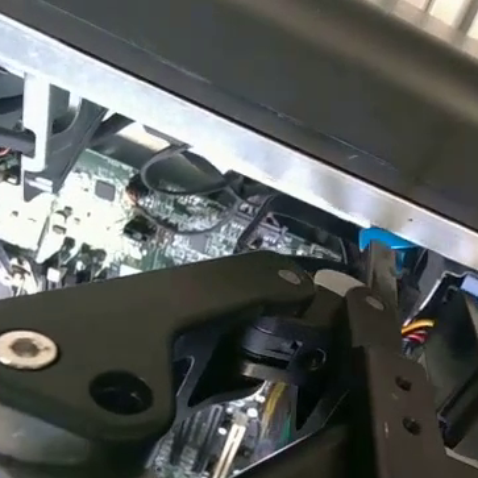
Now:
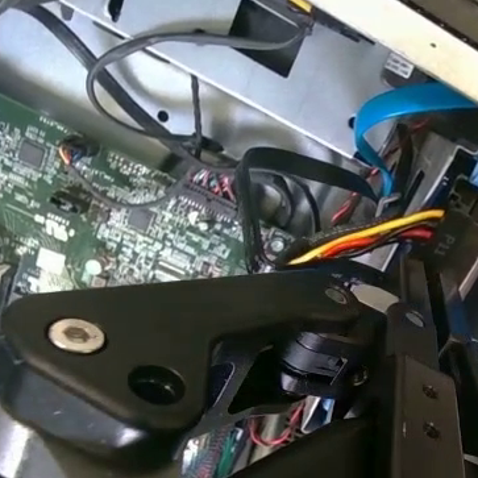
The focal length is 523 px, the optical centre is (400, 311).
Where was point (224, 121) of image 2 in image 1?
hidden
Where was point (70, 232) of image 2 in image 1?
[143, 252]
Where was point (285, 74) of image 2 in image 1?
hidden
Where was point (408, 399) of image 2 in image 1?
on the gripper
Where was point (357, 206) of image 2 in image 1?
hidden
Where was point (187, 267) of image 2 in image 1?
hidden
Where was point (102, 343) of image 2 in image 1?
on the gripper
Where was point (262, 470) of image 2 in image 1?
on the gripper
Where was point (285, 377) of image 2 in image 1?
on the gripper
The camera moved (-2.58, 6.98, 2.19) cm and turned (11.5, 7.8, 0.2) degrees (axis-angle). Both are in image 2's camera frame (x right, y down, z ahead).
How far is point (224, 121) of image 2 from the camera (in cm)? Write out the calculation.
Match in image 1: hidden, so can't triangulate
Estimated depth ≈ 27.5 cm
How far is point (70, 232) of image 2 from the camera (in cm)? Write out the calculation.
Match in image 1: (143, 252)
Lens distortion: small
Corrected for the turn = (143, 252) rotated by (-11.5, -7.8, -0.2) degrees = (48, 358)
Parallax in y = 358 - 232 = 126 px
Pixels from centre = 358 - 311 = 47 px
Depth = (focal length * move down - pixels from centre * move ahead) / parallax = (523 * 6.98 - 47 * 2.19) / 126 = (3650.54 - 102.93) / 126 = 3547.61 / 126 = 28.2 cm
